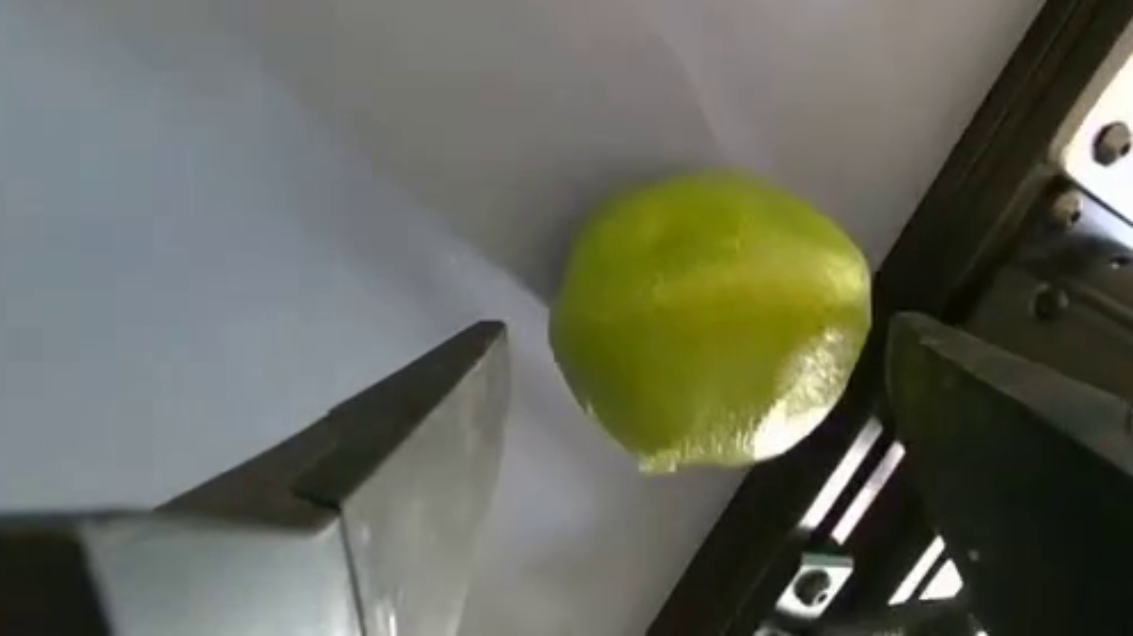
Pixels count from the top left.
[INFO] the green fruit width: 5 centimetres
